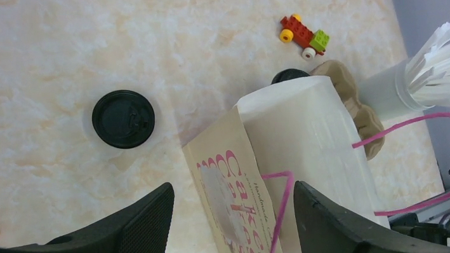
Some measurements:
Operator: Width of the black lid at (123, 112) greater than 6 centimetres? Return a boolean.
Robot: true
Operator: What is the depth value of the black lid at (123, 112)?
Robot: roughly 44 centimetres
